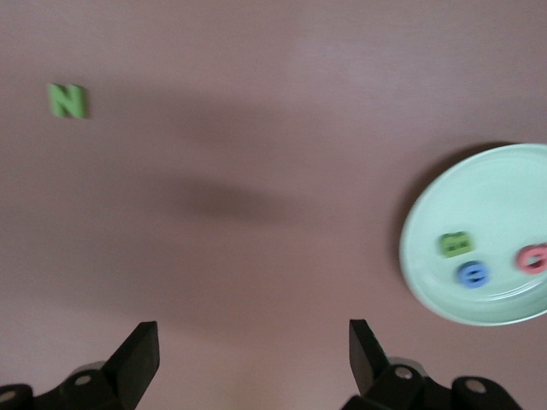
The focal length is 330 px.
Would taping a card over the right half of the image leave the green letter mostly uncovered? no
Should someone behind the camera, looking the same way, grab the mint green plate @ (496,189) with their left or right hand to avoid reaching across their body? right
